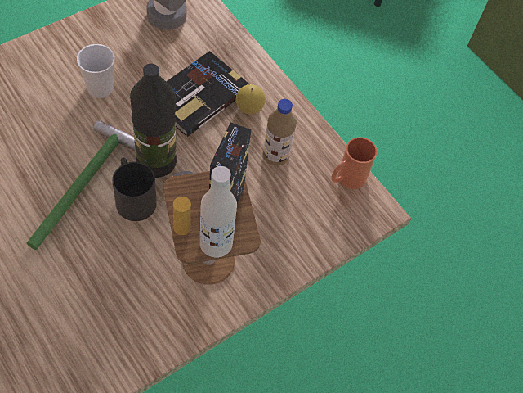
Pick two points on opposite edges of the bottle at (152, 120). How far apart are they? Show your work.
True size ≈ 8.5 cm
Endpoints: (132, 122), (174, 119)
Apparent size = √((174 − 132)² + (122 − 119)²) = 42 px
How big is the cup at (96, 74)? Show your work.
True size ≈ 11.9 cm
Endpoints: (96, 44), (96, 97)
Apparent size = 97 − 44 = 53 px
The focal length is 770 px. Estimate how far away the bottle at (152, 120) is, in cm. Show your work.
Distance = focal length × true size / apparent size = 770 × 8.5 / 42 = 155.8 cm
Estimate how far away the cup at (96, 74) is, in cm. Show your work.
Distance = focal length × true size / apparent size = 770 × 11.9 / 53 = 172.9 cm
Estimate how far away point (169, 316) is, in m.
1.521
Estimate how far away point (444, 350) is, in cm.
232.6
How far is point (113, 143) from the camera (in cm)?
169.3
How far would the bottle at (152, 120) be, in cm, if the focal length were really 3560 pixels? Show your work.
Distance = focal length × true size / apparent size = 3560 × 8.5 / 42 = 720.5 cm
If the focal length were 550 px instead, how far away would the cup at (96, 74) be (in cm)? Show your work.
Distance = focal length × true size / apparent size = 550 × 11.9 / 53 = 123.5 cm
